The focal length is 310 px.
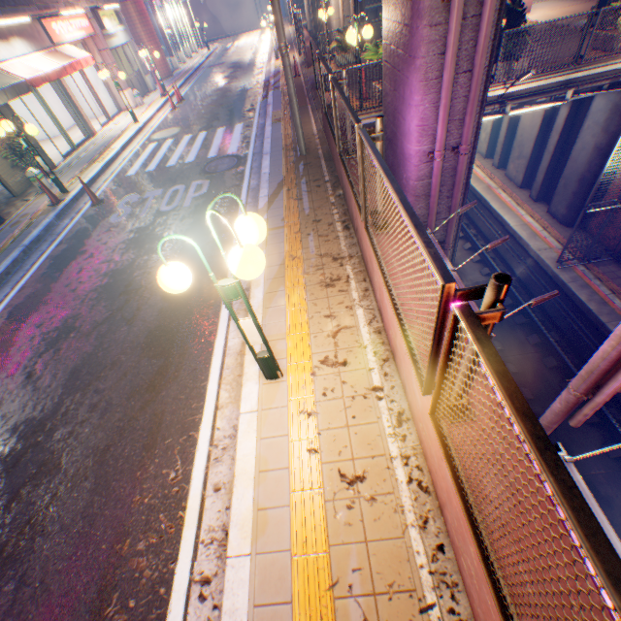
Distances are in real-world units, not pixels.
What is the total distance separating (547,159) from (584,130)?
2088mm

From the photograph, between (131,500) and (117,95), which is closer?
(131,500)

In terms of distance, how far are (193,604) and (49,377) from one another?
164 inches

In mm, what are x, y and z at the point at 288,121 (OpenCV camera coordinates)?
(-787, -6800, 11188)

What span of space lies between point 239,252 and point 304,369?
2.16m

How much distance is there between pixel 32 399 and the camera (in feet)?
15.7

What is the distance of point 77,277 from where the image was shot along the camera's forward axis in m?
6.97

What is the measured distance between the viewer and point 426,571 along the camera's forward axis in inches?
99.4

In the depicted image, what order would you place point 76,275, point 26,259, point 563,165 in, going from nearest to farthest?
point 76,275 < point 26,259 < point 563,165

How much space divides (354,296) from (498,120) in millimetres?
19311

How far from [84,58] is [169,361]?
1616 cm

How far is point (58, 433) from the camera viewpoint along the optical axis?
4281 millimetres

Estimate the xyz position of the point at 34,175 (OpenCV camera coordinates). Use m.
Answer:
(-9.02, -4.42, 10.14)

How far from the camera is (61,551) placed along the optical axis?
3.29 m

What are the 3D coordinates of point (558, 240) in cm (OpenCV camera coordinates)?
(1061, -301, 1329)

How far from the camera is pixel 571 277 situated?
11.8 m

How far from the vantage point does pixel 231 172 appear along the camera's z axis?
9.51m

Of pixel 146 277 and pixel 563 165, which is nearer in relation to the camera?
pixel 146 277

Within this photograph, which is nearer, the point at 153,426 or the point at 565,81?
the point at 153,426

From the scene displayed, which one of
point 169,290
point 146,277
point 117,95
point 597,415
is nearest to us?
point 169,290

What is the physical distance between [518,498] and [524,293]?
49.2 ft

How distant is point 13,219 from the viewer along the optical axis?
947cm

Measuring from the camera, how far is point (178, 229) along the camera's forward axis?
7.64 metres
